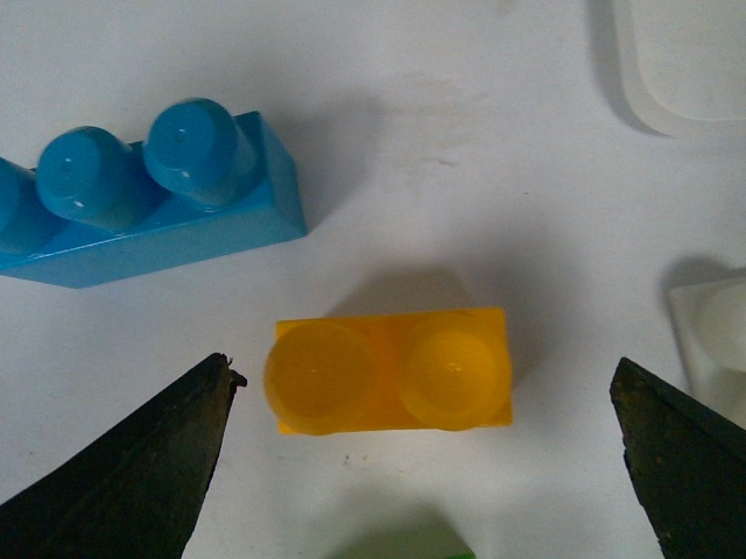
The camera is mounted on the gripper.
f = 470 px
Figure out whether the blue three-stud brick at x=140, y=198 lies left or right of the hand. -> From what I can see, left.
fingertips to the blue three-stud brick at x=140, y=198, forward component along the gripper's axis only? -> I'd say 50 mm.
